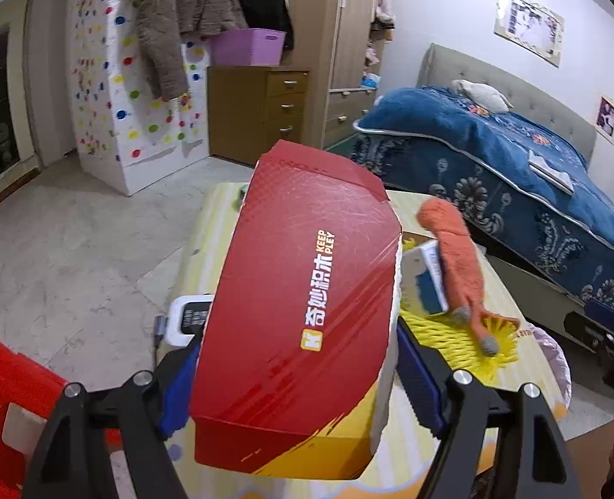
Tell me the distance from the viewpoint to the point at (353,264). 117 millimetres
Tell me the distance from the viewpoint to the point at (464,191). 570 millimetres
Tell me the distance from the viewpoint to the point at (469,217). 600 millimetres
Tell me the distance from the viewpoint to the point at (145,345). 622 millimetres
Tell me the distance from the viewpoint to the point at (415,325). 214 millimetres
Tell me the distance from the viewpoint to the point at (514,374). 215 millimetres
